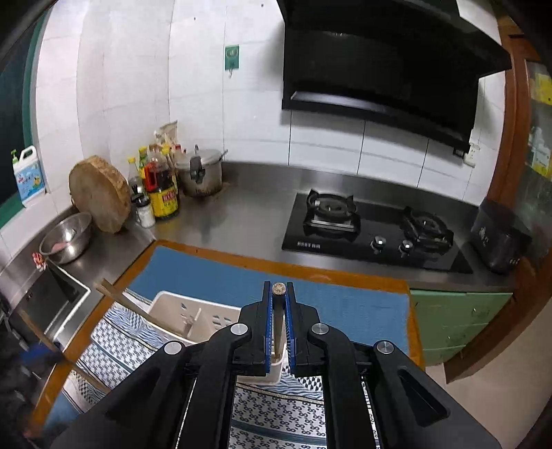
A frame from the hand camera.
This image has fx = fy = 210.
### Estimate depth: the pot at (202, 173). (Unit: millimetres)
approximately 762 millimeters

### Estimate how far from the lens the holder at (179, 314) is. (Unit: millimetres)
approximately 297 millimeters

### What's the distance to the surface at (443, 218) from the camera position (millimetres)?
approximately 859 millimeters

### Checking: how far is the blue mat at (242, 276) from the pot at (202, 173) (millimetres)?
approximately 476 millimeters

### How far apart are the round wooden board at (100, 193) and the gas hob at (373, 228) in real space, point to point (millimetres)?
approximately 1020 millimeters

